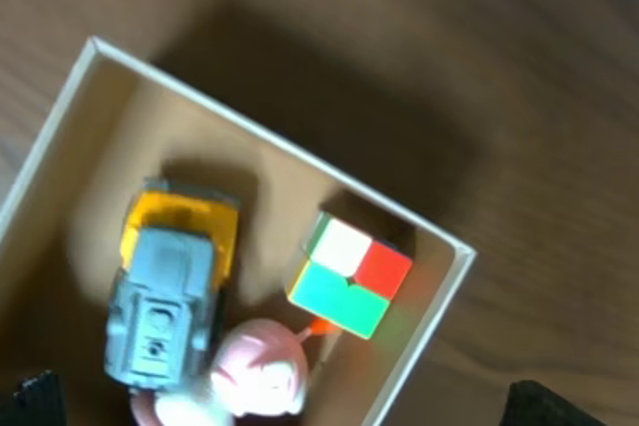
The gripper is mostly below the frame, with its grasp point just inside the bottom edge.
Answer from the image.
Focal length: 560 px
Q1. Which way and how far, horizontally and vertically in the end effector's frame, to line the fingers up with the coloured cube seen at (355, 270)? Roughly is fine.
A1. right 38 mm, then down 74 mm

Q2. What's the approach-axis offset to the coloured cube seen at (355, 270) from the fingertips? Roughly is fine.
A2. 179 mm

